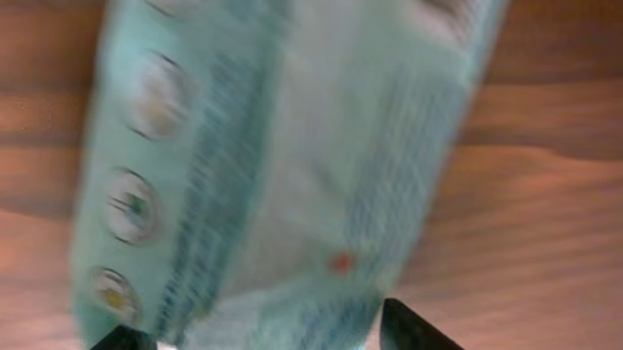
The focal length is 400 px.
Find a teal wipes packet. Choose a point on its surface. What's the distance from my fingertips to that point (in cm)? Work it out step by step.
Where the fingertips would meet: pixel (257, 341), depth ≈ 9.5 cm
Teal wipes packet: pixel (288, 82), depth ≈ 8.4 cm
Forward = object depth - fingertip depth = 8.4 - 9.5 = -1.1 cm
Right of the fingertips ≈ 0.7 cm
Down from the fingertips ≈ -5.9 cm
Straight-line distance = √(forward² + right² + down²) = √((-1.1)² + 0.7² + (-5.9)²) = 6.0 cm
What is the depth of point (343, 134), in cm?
8.9
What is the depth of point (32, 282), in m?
0.10
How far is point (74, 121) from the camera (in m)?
0.09
